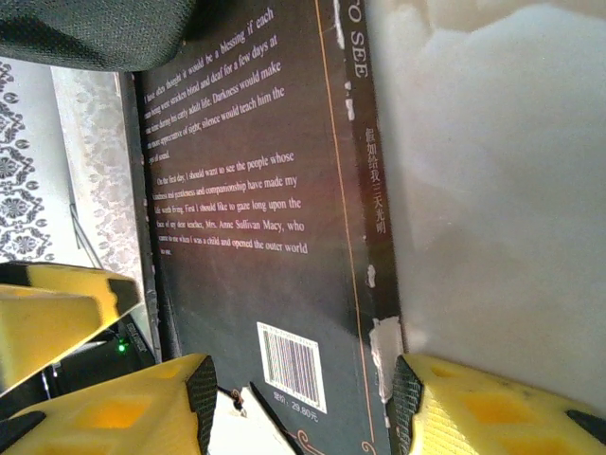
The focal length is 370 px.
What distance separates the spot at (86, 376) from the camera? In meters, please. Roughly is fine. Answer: 0.32 m
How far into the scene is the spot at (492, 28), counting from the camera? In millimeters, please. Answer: 62 mm
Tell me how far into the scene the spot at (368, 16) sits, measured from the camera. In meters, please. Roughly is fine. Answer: 0.08 m
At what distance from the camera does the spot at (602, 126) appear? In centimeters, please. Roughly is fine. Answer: 5 cm
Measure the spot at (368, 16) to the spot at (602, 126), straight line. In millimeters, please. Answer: 51 mm
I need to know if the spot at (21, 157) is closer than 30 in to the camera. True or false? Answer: true
